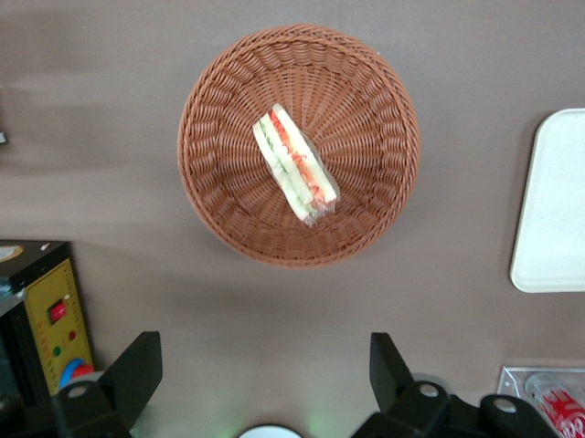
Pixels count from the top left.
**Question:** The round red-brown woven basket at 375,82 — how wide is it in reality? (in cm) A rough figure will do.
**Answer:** 29 centimetres.

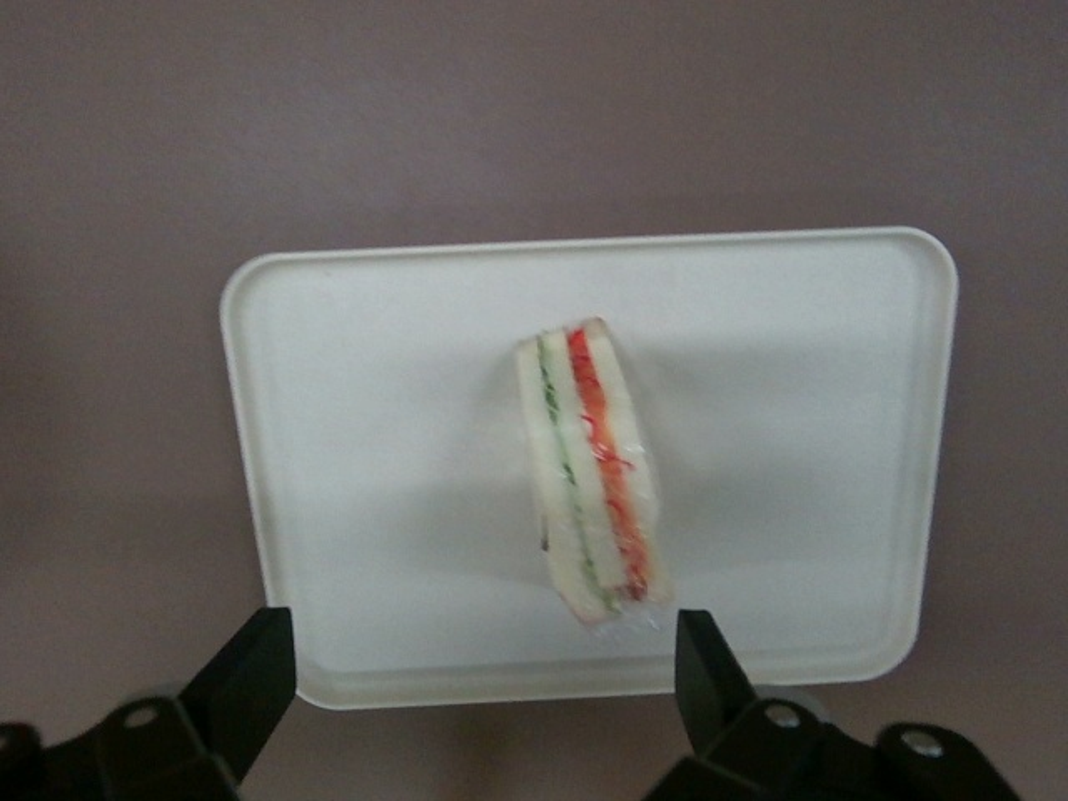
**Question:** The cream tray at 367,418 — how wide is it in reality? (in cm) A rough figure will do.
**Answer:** 27 centimetres.

